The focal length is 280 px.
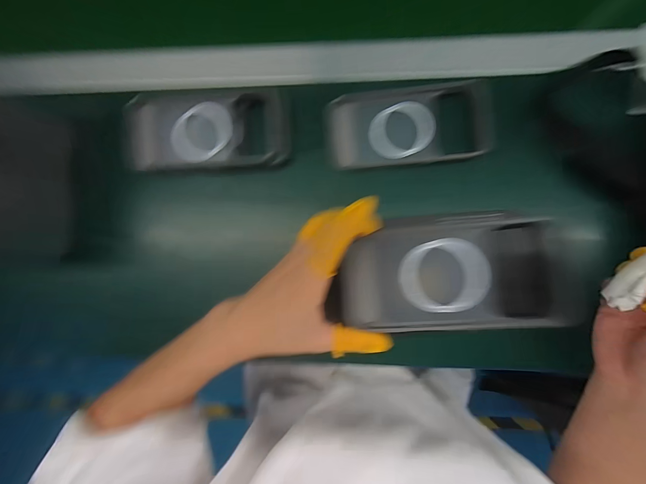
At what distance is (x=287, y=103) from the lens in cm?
28.2

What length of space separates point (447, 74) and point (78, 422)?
0.45 m

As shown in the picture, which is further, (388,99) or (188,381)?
(388,99)

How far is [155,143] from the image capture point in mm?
282

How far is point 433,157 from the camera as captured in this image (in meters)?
0.28

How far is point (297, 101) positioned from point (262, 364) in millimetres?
292

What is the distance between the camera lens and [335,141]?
0.29 metres

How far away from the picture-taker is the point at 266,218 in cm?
46.0

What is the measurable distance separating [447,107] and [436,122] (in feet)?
0.06

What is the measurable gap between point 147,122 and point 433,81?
0.30 meters

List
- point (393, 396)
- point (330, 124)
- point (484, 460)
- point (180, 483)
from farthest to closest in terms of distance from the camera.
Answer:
point (330, 124) → point (393, 396) → point (484, 460) → point (180, 483)

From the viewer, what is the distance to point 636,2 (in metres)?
0.58

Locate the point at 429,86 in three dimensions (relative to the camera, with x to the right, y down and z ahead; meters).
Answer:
(0.109, -0.159, 0.282)

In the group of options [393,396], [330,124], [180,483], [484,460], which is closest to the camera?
[180,483]

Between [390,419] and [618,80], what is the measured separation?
40.2 centimetres

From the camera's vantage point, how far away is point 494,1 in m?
0.78

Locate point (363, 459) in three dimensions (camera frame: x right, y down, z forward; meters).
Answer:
(0.028, 0.154, 0.195)

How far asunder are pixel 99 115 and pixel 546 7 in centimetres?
101.8

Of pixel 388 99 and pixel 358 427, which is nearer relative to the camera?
pixel 358 427

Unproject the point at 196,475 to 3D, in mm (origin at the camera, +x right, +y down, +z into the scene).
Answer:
(-85, 157, 185)

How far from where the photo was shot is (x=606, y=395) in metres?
0.23

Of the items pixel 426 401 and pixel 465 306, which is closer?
pixel 465 306

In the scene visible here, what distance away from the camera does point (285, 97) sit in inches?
11.02
